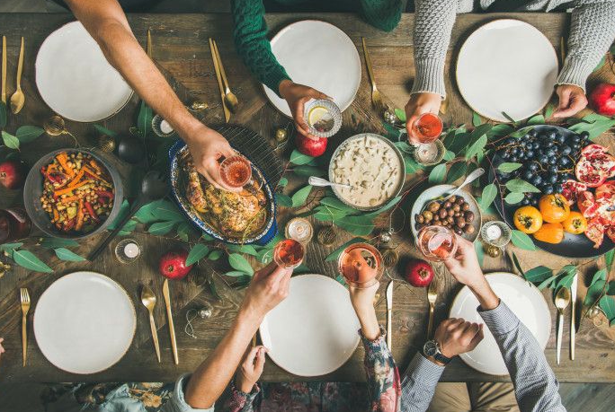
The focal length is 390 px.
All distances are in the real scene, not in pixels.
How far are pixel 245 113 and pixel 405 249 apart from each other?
2.40ft

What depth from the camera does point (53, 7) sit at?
1.89 metres

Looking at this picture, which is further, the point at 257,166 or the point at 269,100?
the point at 269,100

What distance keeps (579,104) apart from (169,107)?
4.38ft

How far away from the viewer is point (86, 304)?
51.3 inches

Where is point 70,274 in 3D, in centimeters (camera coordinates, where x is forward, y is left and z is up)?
(130, 79, -23)

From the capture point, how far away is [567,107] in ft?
4.43

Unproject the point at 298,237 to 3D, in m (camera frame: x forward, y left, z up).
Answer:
(1.31, 0.03, -0.11)

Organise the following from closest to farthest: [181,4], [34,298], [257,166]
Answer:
[257,166] < [34,298] < [181,4]

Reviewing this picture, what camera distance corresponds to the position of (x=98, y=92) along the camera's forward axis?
1324mm

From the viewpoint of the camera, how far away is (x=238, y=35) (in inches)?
49.7

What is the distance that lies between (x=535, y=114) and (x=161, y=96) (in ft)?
4.10

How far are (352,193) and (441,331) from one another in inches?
21.7

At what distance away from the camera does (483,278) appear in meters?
1.24

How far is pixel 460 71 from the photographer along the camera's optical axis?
136 cm

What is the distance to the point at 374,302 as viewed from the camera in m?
1.33

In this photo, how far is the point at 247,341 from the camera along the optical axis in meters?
1.19

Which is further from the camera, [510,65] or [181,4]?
[181,4]

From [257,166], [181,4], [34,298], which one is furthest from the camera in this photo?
[181,4]

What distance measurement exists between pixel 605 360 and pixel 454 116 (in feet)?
3.28

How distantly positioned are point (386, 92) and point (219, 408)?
1.77 m

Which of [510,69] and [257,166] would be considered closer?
[257,166]

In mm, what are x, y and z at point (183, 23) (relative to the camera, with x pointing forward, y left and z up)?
(1375, 438, 647)
